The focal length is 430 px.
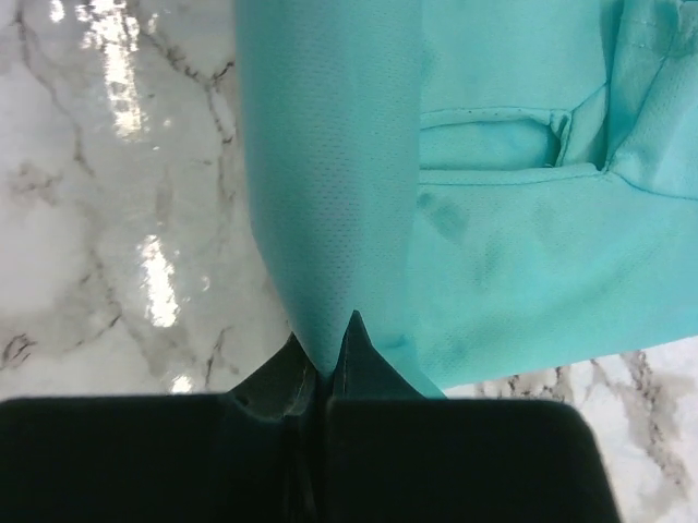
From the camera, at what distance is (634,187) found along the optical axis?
173 millimetres

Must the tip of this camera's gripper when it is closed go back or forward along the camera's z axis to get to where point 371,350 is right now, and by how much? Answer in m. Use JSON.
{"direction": "back", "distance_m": 0.044}

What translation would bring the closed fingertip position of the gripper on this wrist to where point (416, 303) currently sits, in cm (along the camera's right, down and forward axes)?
(3.2, -0.4, 2.4)

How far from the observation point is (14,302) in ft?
0.498

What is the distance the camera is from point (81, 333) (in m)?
0.158

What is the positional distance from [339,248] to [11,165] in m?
0.120

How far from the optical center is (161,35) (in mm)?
141

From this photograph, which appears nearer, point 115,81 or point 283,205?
point 283,205

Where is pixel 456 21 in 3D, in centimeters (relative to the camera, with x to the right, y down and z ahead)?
(3.8, -8.7, 15.3)

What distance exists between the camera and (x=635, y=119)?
0.538 ft

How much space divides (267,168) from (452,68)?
0.092 metres

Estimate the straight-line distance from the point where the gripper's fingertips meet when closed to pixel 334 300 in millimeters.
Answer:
43

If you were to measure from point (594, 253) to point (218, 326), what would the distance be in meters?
0.156

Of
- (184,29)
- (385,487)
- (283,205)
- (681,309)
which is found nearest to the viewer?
(385,487)

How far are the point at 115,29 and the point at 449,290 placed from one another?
5.92 inches

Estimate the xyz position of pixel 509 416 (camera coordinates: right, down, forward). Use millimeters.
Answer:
(12, 12, 33)

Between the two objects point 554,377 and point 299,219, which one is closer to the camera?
point 299,219

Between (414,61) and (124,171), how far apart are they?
0.357 feet

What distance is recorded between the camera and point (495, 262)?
17.3 cm

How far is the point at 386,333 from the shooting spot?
6.60 inches

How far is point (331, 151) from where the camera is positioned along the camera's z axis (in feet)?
0.344

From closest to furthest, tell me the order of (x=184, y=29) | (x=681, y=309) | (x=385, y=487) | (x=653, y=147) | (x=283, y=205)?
(x=385, y=487) → (x=283, y=205) → (x=184, y=29) → (x=653, y=147) → (x=681, y=309)

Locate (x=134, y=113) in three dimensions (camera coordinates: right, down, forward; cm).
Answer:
(-7.4, -5.1, 14.5)

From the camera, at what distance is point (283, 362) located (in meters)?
0.097

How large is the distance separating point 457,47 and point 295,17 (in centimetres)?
8.0

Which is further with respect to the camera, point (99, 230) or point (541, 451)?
point (99, 230)

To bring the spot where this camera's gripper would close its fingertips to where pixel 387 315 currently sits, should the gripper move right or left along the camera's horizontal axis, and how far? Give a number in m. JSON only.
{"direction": "right", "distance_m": 0.020}
